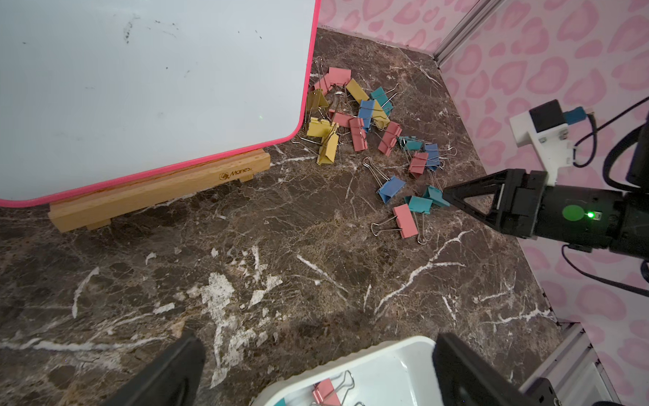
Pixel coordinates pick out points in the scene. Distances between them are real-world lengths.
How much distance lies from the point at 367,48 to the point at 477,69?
0.335 metres

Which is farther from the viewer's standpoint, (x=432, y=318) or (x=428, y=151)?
(x=428, y=151)

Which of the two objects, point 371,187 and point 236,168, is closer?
point 236,168

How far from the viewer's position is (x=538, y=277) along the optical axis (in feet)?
2.032

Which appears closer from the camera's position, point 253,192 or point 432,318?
point 253,192

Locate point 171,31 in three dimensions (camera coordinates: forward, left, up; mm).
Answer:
(174, 110, 116)

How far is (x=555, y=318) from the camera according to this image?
0.553 metres

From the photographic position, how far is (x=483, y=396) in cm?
7.2

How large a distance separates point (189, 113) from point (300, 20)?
12.9cm

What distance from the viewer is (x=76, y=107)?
16.6 cm

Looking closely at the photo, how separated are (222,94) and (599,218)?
1.220 feet

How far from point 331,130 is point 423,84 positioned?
1.196 feet

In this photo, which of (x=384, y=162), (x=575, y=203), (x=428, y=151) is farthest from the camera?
(x=428, y=151)

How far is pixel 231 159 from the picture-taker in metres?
0.263

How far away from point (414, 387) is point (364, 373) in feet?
0.253

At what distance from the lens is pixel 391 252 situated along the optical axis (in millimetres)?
389

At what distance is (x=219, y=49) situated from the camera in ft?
0.657

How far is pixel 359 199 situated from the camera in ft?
1.305

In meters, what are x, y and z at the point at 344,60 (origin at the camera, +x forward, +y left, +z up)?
(0.510, -0.041, 0.277)

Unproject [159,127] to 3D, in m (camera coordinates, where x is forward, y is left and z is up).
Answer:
(0.207, 0.142, 0.061)

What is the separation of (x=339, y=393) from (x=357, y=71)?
0.522 meters

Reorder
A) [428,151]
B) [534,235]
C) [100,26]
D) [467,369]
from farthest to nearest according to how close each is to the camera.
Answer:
[428,151] → [534,235] → [100,26] → [467,369]

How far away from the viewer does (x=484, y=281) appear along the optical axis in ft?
1.524
